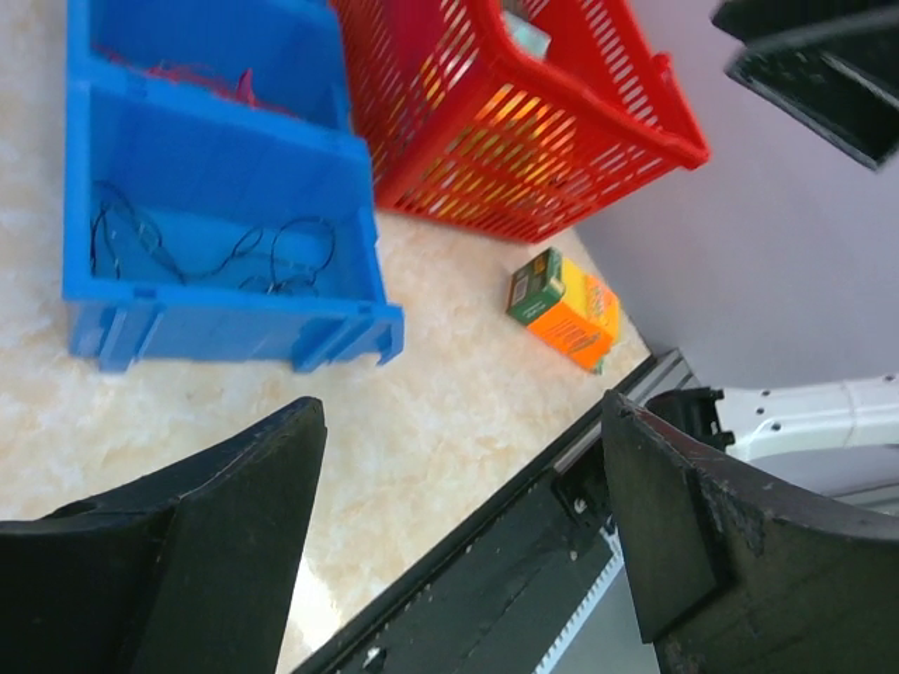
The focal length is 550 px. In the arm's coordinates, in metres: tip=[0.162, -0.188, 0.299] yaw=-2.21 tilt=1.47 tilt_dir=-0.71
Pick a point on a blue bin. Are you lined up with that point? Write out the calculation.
Blue bin: pixel (222, 235)
Spot straight below the gripper: (193, 567)
Gap right in the image ≈ -0.045 m (measured parallel to the ground, though from here the point appears right of the landing spot)
Gap up in the image ≈ 0.255 m
Image right, in the arm's axes = (cos(yaw), sin(yaw)) = (cos(-2.21), sin(-2.21)) = (-0.597, -0.803)
Image up, in the arm's axes = (-sin(yaw), cos(yaw)) = (0.803, -0.597)
Move = gap right · image right + gap up · image up = -0.045 · (-0.597, -0.803) + 0.255 · (0.803, -0.597) = (0.232, -0.116) m
Goal = tip + move = (0.162, -0.188) + (0.232, -0.116) = (0.394, -0.304) m
Length of the move = √(0.232² + (-0.116)²) = 0.259 m
Lined up (within 0.02 m)? 0.259 ≥ 0.02, so no
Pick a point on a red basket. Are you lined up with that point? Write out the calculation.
Red basket: pixel (495, 141)
Spot straight below the gripper: (193, 567)
Gap right in the image ≈ 0.133 m
Gap up in the image ≈ 0.358 m
Image right, in the arm's axes = (cos(yaw), sin(yaw)) = (cos(-2.21), sin(-2.21)) = (-0.597, -0.803)
Image up, in the arm's axes = (-sin(yaw), cos(yaw)) = (0.803, -0.597)
Move = gap right · image right + gap up · image up = 0.133 · (-0.597, -0.803) + 0.358 · (0.803, -0.597) = (0.208, -0.321) m
Goal = tip + move = (0.162, -0.188) + (0.208, -0.321) = (0.370, -0.509) m
Length of the move = √(0.208² + (-0.321)²) = 0.382 m
Lined up (within 0.02 m)? 0.382 ≥ 0.02, so no
